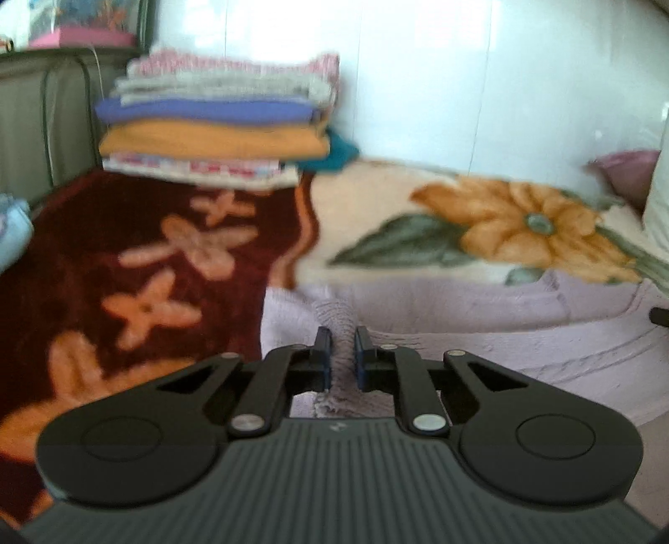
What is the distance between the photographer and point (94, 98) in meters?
0.431

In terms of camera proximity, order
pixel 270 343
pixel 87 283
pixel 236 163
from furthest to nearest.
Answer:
pixel 236 163, pixel 87 283, pixel 270 343

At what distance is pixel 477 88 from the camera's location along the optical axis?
65.9 cm

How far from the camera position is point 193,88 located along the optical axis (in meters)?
0.454

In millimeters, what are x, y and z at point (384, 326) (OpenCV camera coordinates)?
(36, 55, 244)

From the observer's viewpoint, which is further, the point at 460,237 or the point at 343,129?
the point at 343,129

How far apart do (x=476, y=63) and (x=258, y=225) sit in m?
0.675

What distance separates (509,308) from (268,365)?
261 mm

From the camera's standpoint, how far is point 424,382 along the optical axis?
0.077 metres

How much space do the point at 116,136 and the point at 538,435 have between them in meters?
0.687

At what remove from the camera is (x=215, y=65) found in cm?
46.8

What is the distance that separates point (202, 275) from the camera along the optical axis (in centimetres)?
28.9

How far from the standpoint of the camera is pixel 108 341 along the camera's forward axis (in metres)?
0.197

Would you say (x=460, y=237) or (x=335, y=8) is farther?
(x=335, y=8)

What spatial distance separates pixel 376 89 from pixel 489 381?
0.744 m

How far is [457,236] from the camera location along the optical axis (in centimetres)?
45.9

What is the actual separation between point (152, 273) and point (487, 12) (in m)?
0.896

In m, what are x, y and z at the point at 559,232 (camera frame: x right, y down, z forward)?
(0.431, -0.049, 0.497)

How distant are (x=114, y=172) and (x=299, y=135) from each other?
0.342 m

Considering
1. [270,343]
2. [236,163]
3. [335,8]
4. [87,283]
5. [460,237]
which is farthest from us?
[335,8]

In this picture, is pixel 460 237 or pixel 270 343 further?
pixel 460 237

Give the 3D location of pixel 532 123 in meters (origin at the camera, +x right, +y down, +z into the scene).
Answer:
(0.547, -0.380, 0.698)

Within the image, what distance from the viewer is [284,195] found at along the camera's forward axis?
19.47 inches
